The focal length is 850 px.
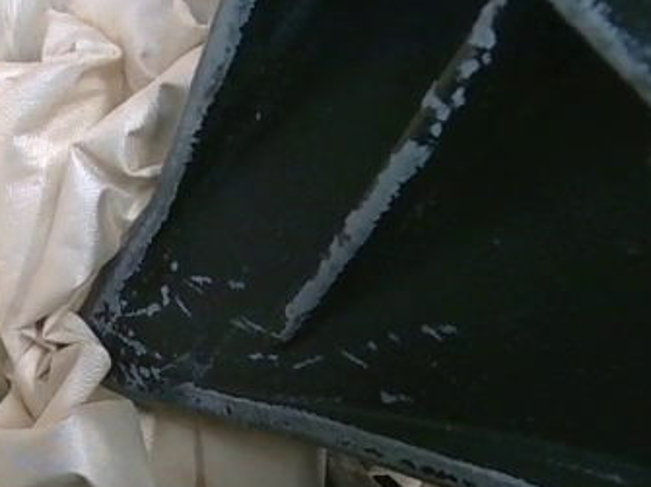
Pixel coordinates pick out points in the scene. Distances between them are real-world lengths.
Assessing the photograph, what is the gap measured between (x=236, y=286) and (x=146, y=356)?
18 mm

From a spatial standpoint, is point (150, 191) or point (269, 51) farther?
point (150, 191)

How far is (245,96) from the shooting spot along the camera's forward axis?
8.5cm

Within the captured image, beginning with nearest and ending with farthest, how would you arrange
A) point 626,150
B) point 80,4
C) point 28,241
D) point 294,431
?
point 626,150, point 294,431, point 28,241, point 80,4

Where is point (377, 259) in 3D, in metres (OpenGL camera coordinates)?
(0.005, -0.002, -0.080)

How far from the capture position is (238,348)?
0.304ft

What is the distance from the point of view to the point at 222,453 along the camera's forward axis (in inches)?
4.20

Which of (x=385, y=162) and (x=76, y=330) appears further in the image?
(x=76, y=330)

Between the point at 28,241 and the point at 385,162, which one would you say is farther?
the point at 28,241

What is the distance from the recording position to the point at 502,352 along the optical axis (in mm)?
75

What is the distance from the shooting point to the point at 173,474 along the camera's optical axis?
105mm

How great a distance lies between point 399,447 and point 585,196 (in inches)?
1.08

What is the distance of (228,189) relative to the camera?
89 mm

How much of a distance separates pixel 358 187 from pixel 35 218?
52mm

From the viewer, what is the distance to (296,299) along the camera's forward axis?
86 mm

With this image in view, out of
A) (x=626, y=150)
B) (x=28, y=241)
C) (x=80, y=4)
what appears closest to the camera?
(x=626, y=150)

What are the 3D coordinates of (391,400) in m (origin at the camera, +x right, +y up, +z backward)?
(0.006, -0.015, -0.083)

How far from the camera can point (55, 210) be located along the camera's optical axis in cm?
10.9

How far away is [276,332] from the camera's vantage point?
0.291 feet

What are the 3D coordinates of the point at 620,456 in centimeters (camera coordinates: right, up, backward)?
(2.3, -1.7, -7.1)

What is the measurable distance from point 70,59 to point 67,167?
0.023m

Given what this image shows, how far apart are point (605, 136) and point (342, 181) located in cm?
2.3
